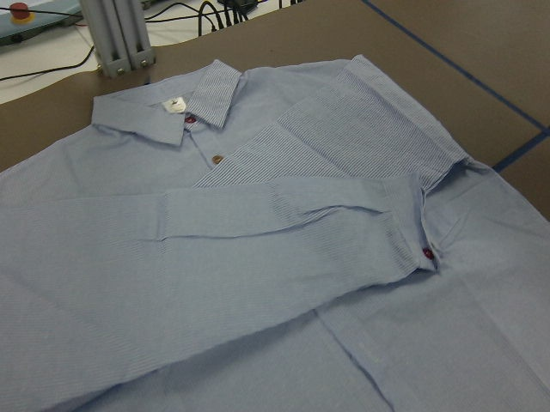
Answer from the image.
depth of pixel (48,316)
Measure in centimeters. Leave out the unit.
34.6
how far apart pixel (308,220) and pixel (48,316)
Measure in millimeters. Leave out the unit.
253
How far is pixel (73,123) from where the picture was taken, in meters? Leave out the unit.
0.472
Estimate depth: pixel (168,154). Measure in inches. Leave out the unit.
17.9
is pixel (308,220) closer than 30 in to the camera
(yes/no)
yes
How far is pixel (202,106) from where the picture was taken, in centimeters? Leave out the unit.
49.9
